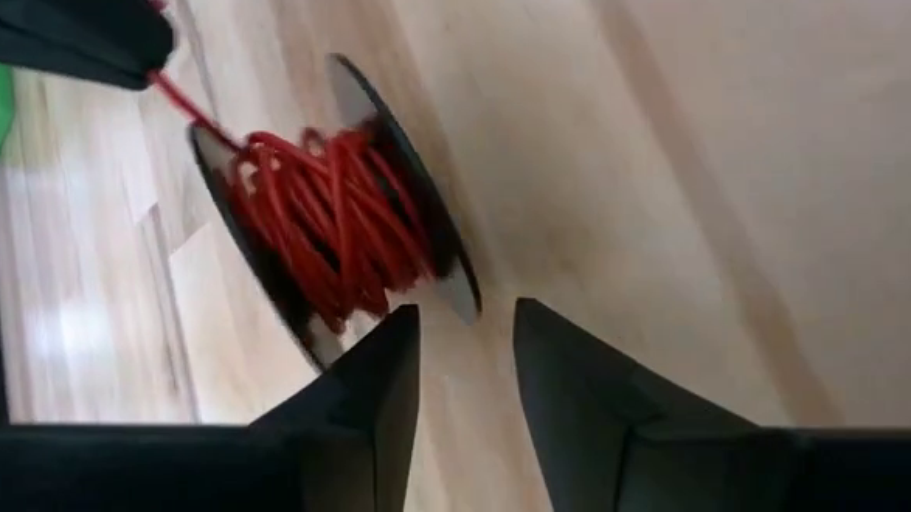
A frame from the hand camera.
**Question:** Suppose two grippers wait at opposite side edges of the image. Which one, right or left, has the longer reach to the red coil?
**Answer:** Right.

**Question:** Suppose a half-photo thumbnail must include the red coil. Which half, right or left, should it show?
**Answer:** Left.

